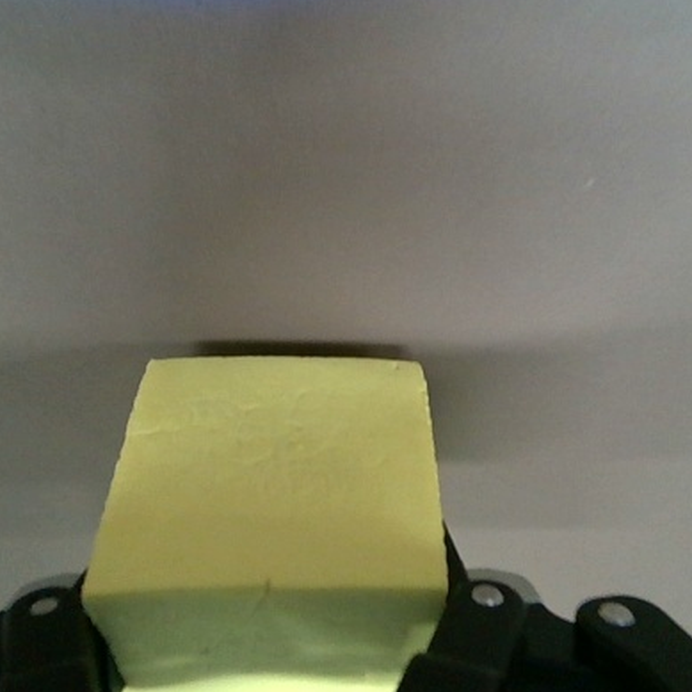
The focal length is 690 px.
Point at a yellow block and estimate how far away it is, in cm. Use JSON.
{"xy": [269, 555], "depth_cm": 11.3}
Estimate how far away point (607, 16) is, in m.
0.120
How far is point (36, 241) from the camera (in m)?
0.149
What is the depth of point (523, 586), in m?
0.120
